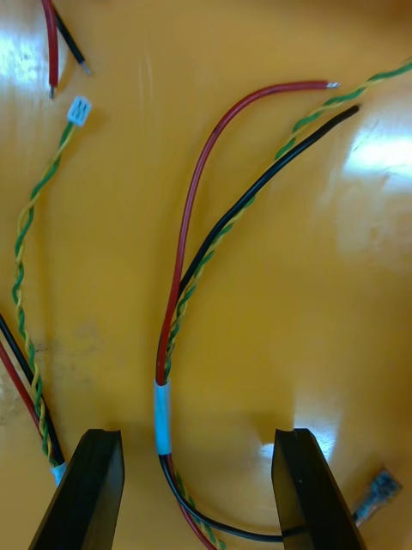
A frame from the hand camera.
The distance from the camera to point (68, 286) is 9.4 centimetres.
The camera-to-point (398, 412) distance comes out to 10.8 centimetres.
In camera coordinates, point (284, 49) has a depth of 8.0 centimetres.
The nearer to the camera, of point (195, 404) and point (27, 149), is point (27, 149).
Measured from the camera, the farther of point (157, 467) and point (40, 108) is point (157, 467).
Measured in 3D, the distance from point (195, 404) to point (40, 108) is 9.2 centimetres.
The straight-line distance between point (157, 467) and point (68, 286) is 6.6 centimetres.
